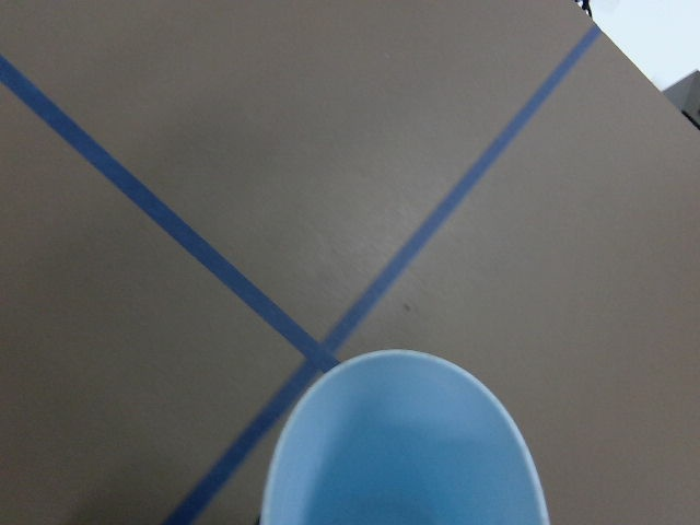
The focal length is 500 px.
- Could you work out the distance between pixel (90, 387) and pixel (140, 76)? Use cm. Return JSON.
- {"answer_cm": 18.4}
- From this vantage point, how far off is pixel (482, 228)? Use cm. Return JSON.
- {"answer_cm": 33.9}
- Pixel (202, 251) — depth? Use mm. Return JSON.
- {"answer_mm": 276}
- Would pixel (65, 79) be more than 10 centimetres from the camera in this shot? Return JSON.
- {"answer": true}
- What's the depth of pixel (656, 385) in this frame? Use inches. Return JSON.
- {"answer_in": 13.2}
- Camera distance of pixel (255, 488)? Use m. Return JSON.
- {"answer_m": 0.242}
